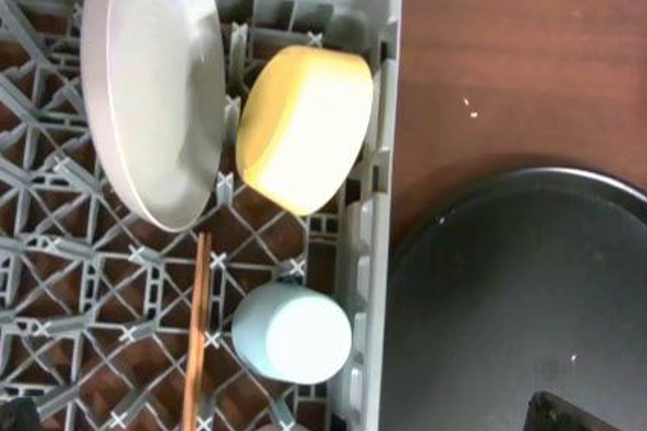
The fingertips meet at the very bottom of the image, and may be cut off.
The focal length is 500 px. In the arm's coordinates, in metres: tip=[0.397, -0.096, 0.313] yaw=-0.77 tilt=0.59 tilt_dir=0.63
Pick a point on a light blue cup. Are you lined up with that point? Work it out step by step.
Light blue cup: pixel (291, 325)
Going straight down, the gripper lands at: (242, 340)
Error right in the picture: about 0.029 m
Error up in the picture: about 0.013 m
Picture right, in the arm's axes = (cos(yaw), sin(yaw)) = (cos(-0.77), sin(-0.77)) = (0.718, -0.696)
Picture up, in the arm's axes = (-sin(yaw), cos(yaw)) = (0.696, 0.718)
Move = error right * picture right + error up * picture up = 0.029 * (0.718, -0.696) + 0.013 * (0.696, 0.718) = (0.030, -0.011) m
New position = tip + move = (0.397, -0.096) + (0.030, -0.011) = (0.427, -0.107) m
Distance to move = sqrt(0.030^2 + (-0.011)^2) = 0.032 m
Lined up (within 0.02 m)? 0.032 >= 0.02, so no
